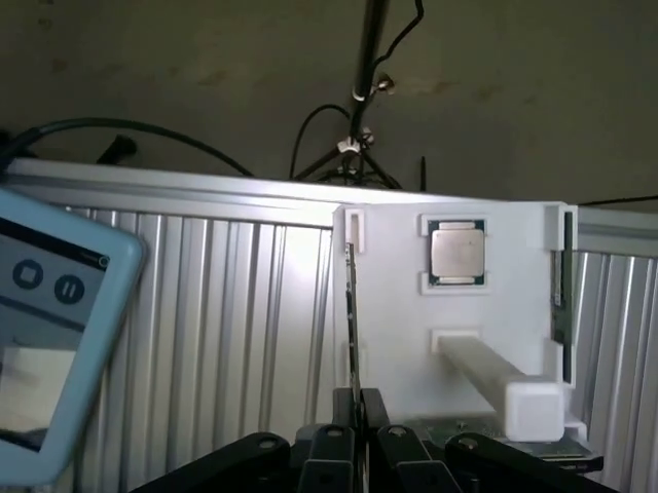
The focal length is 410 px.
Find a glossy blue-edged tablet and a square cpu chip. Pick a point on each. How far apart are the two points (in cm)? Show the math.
Glossy blue-edged tablet: pixel (69, 267), depth ≈ 31.6 cm
Square cpu chip: pixel (455, 240), depth ≈ 32.2 cm
Difference in the image plane ≈ 30.7 cm
Depth difference = 32.2 - 31.6 = 0.6 cm
Total distance = √(difference in the image plane² + depth difference²) = √(30.7² + 0.6²) = 30.7 cm
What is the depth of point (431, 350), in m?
0.334
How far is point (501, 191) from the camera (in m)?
1.168
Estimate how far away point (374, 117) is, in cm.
117.5
